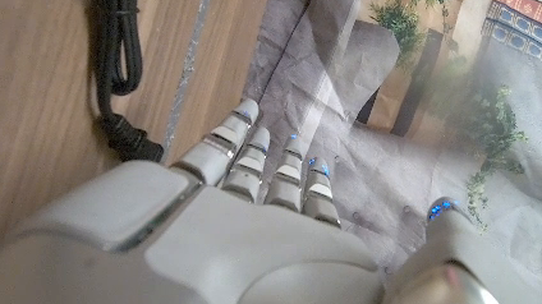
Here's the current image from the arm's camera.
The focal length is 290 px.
Determine whether the spot at <60, 1> is located at a distance greater than 0.3 m from the camera. (yes/no)
No.
Which one's nearer, the spot at <394, 199> or the spot at <40, 148>?
The spot at <40, 148>.
What's the length of the vector from the spot at <302, 105> to the spot at <40, 148>?
0.433 m.
